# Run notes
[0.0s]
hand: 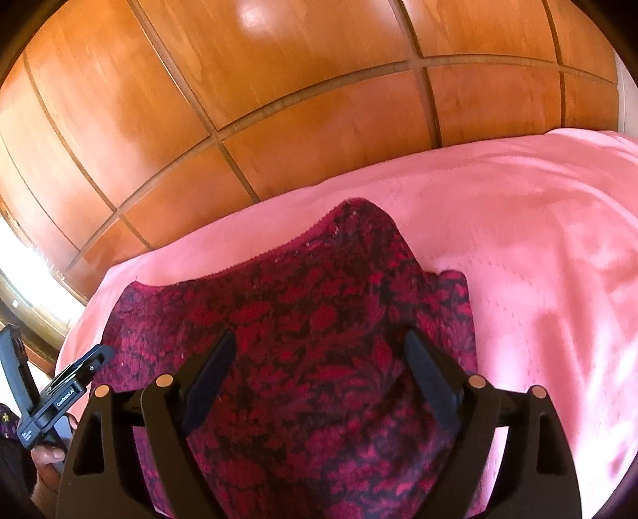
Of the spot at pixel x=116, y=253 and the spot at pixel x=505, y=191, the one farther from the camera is the spot at pixel x=116, y=253.
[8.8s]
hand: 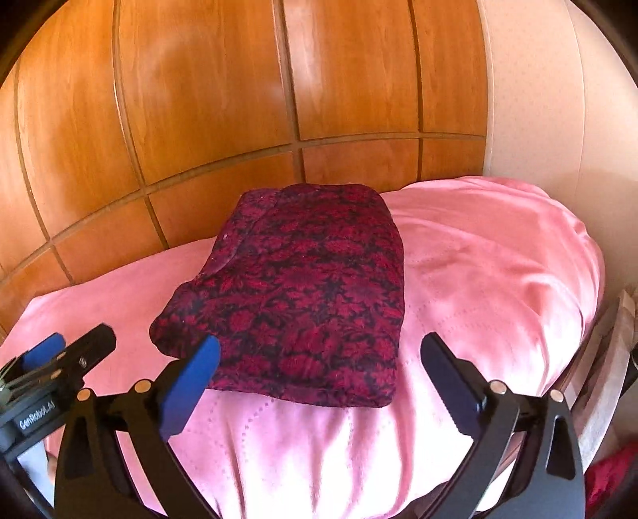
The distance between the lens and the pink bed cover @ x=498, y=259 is 0.349m.
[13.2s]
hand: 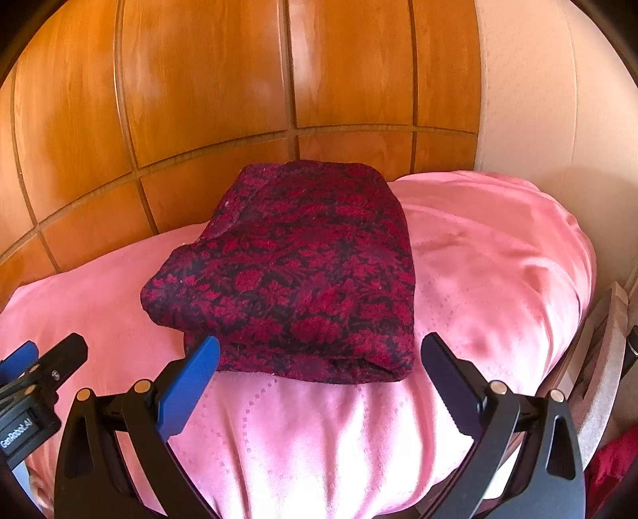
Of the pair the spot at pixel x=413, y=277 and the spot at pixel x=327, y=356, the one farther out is the spot at pixel x=413, y=277.
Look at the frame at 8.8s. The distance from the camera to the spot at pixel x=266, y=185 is 0.600m.
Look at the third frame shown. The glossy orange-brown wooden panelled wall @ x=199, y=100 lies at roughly 0.415m from the camera.
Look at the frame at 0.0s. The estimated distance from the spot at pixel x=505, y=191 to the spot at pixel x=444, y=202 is 0.098m.
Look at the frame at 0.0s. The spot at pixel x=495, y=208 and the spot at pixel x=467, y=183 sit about 0.066m from each other.
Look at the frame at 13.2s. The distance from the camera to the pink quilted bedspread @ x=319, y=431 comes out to 0.173m.
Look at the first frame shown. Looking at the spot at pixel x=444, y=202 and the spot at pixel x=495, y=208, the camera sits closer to the spot at pixel x=495, y=208.
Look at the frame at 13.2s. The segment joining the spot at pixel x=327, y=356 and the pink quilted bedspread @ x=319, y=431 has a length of 0.076m.
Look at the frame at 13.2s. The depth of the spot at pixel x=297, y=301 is 0.162m.
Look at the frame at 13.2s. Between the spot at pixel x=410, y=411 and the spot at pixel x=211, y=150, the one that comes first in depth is the spot at pixel x=410, y=411.
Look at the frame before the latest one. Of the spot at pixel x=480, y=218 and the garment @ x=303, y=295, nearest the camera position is the garment @ x=303, y=295.
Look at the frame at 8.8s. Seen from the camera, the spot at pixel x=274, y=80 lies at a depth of 0.443m.
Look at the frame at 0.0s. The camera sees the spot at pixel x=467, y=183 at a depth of 0.280m.
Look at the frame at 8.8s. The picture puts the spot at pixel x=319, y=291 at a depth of 0.199m.
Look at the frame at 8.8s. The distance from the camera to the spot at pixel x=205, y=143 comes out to 0.485m.
